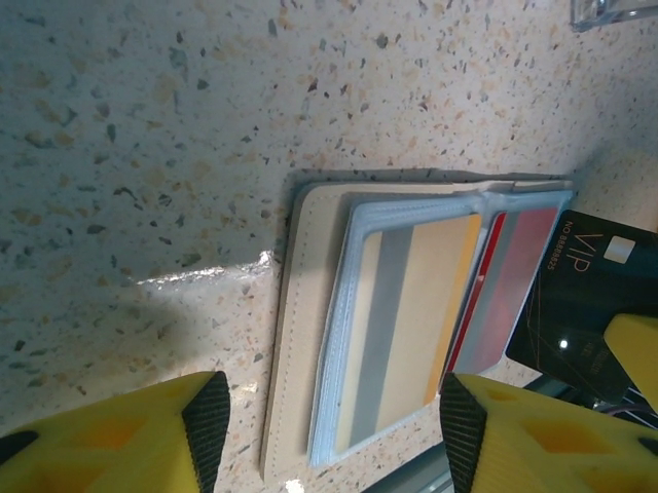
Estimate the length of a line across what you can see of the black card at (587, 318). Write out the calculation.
Real size ≈ 8.4 cm
Edges: (564, 382), (623, 224)
Apparent size = sqrt((623 - 564)^2 + (382 - 224)^2) = 169 px
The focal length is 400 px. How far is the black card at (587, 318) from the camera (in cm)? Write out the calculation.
Distance = focal length * real size / apparent size = 400 * 8.4 / 169 = 19.9 cm
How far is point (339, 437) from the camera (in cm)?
14.1
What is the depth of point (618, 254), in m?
0.180
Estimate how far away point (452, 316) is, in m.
0.156
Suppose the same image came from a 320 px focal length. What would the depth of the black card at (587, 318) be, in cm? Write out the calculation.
Distance = focal length * real size / apparent size = 320 * 8.4 / 169 = 15.9 cm
